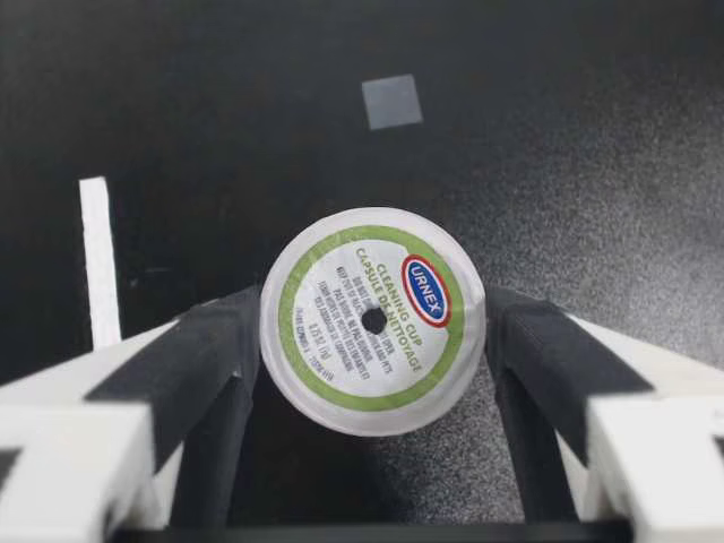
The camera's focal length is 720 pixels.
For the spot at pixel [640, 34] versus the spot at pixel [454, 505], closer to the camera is the spot at pixel [454, 505].
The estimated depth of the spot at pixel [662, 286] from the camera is 239 millimetres.
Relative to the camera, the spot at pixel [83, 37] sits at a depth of 258 millimetres.
